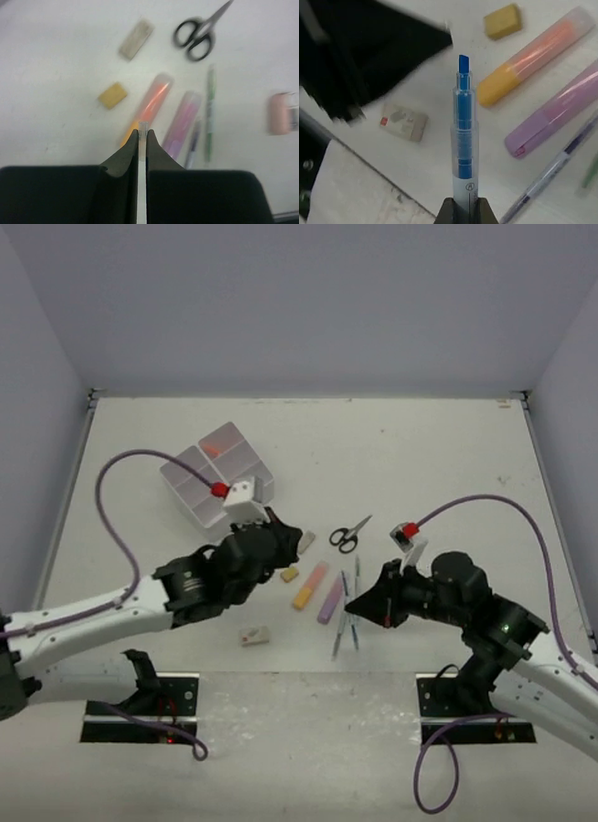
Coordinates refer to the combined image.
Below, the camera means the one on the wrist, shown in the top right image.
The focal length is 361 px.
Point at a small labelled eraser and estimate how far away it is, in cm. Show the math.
Pixel: (402, 123)
Edge pixels: (398, 136), (407, 107)
Span in the image = sqrt((407 - 398)^2 + (136 - 107)^2) = 30 px
Physical span ≈ 3.2 cm
Depth = focal length * physical span / span in the image = 361 * 3.2 / 30 = 38.5 cm
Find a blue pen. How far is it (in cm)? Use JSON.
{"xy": [463, 125], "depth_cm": 12.2}
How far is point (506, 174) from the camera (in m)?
0.326
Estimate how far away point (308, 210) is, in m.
0.482
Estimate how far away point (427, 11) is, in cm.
39.6
